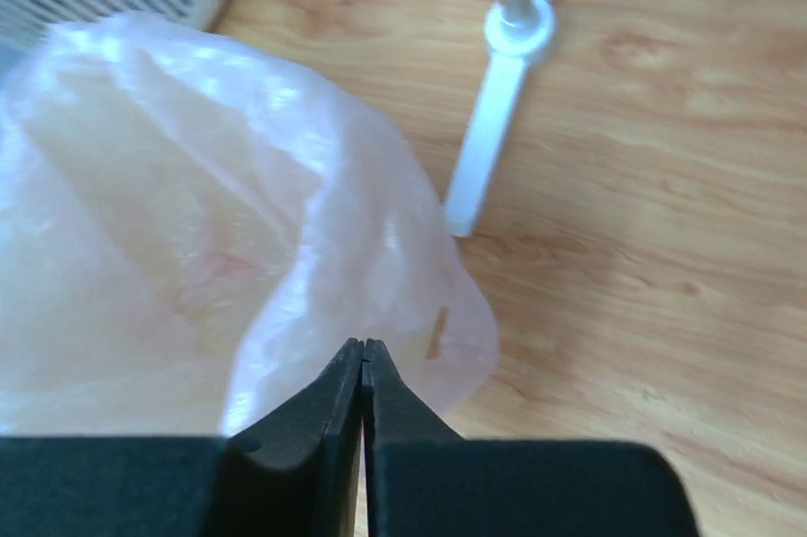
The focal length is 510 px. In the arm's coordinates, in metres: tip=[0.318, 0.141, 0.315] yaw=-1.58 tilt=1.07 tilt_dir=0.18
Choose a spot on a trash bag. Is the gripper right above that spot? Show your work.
Trash bag: pixel (202, 235)
Spot straight below the gripper: (501, 364)
Offset right in the image ≈ -0.201 m
Offset up in the image ≈ 0.096 m
Image right, in the arm's axes = (cos(yaw), sin(yaw)) = (cos(-1.58), sin(-1.58)) = (-0.009, -1.000)
Image up, in the arm's axes = (-sin(yaw), cos(yaw)) = (1.000, -0.009)
Move = offset right * image right + offset up * image up = -0.201 * (-0.009, -1.000) + 0.096 * (1.000, -0.009) = (0.098, 0.200) m
Goal = tip + move = (0.318, 0.141) + (0.098, 0.200) = (0.416, 0.341) m
Length of the move = sqrt(0.098^2 + 0.200^2) = 0.223 m
Lined up (within 0.02 m)? 0.223 >= 0.02, so no
